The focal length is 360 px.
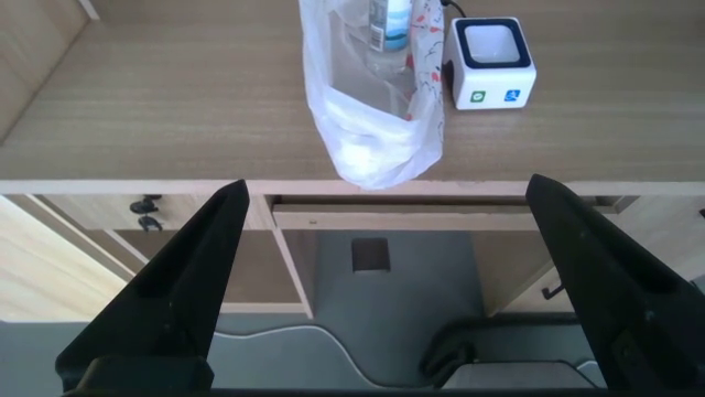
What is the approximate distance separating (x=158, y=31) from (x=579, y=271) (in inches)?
26.58

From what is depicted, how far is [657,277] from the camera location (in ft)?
0.273

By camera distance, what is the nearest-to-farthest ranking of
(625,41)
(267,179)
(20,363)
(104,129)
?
(267,179), (104,129), (625,41), (20,363)

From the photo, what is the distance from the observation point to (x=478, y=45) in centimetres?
45.8

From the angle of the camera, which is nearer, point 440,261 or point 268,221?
point 268,221

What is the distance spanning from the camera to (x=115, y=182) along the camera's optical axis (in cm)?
41.7

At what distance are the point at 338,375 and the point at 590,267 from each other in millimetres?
970

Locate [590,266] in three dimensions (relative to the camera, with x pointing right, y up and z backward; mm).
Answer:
(62, -16, -94)

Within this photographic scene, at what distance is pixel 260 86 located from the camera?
50.5cm

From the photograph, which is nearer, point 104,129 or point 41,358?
point 104,129

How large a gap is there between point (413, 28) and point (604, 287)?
45.4cm

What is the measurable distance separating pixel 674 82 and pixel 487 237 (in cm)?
58.3

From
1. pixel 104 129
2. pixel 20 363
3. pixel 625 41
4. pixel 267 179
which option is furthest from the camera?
pixel 20 363

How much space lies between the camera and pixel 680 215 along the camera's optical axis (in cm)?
51.7

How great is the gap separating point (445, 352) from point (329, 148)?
82.4 centimetres

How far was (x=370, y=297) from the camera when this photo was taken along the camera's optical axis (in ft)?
3.508

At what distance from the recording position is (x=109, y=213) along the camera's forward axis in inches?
19.64

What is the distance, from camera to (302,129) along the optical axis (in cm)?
46.0

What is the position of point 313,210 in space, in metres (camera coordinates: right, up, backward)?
(-0.054, -0.006, -0.514)

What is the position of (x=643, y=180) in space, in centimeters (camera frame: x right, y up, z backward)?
(34.5, 3.0, -42.4)

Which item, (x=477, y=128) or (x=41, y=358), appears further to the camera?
(x=41, y=358)

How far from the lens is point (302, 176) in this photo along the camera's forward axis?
419 mm

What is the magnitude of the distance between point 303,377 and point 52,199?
0.717m
